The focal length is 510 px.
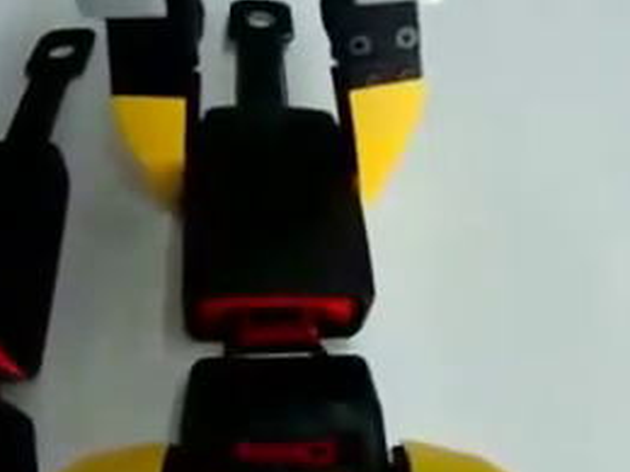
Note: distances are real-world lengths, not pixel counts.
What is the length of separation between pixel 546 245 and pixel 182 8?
150 mm

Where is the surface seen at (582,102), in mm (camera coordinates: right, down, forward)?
(137, -66, 229)

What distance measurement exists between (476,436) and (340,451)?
55 mm

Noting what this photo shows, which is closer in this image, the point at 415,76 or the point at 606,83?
the point at 415,76

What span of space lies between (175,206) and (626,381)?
0.571ft

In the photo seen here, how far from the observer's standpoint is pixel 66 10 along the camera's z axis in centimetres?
21.6

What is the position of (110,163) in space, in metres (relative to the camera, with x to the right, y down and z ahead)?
(-0.074, -0.026, 0.174)

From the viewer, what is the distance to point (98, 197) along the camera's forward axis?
0.546ft

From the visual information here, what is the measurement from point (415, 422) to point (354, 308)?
0.043 meters

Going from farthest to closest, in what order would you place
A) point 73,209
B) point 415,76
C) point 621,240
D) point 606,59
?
point 606,59, point 621,240, point 73,209, point 415,76

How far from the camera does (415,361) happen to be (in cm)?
15.3

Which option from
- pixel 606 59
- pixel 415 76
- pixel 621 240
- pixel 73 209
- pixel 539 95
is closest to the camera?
pixel 415 76

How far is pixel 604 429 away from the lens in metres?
0.148

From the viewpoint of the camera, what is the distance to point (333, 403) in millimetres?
118

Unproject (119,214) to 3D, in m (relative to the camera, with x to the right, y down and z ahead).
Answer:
(-0.066, -0.007, 0.165)

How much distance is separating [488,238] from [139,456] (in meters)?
0.138

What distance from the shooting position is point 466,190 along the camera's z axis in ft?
0.621

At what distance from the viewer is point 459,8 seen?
253 millimetres

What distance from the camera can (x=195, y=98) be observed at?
140mm

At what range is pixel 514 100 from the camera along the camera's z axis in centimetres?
22.0

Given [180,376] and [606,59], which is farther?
[606,59]

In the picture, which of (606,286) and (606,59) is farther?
(606,59)

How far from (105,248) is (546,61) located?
0.230m
